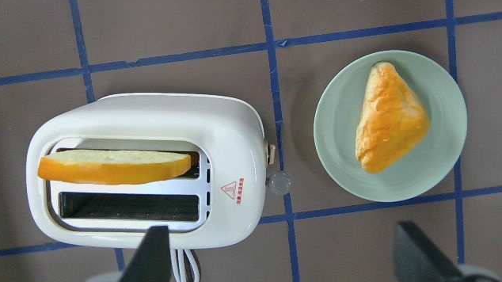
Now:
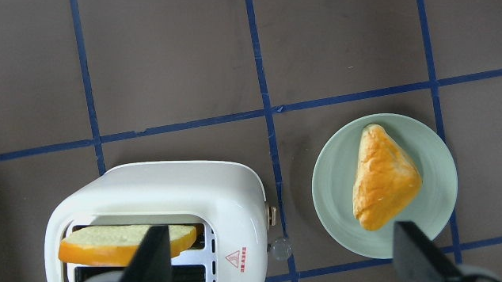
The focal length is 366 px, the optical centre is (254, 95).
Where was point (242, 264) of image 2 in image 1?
[239, 196]
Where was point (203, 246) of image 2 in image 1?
[197, 176]
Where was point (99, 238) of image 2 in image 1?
[83, 156]
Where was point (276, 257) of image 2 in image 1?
[275, 191]
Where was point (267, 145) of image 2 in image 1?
[268, 81]
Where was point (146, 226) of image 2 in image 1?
[137, 152]
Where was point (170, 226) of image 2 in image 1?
[162, 153]
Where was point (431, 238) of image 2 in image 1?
[434, 183]
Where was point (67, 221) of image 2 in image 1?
[51, 142]
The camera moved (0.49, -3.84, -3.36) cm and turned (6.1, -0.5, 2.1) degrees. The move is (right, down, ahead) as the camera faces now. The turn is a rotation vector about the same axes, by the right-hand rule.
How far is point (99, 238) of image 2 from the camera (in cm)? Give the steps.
In image 1: (83, 156)
Lens distortion: small
Corrected for the turn = (83, 156) rotated by (-6.1, 0.5, -2.1) degrees = (86, 203)
Shift in y = 203 - 238 = -35 px
Pixels from centre = 203 - 95 = 108 px
Depth = (focal length * move down - pixels from centre * move ahead) / shift = (366 * (-3.84) - 108 * (-3.36)) / (-35) = (-1405.44 - (-362.88)) / (-35) = -1042.56 / (-35) = 29.8 cm
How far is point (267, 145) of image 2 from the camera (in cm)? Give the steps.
In image 1: (268, 81)
Lens distortion: small
Corrected for the turn = (268, 81) rotated by (-6.1, 0.5, -2.1) degrees = (271, 119)
Shift in y = 119 - 145 = -26 px
Pixels from centre = 119 - 95 = 24 px
Depth = (focal length * move down - pixels from centre * move ahead) / shift = (366 * (-3.84) - 24 * (-3.36)) / (-26) = (-1405.44 - (-80.64)) / (-26) = -1324.8 / (-26) = 51.0 cm
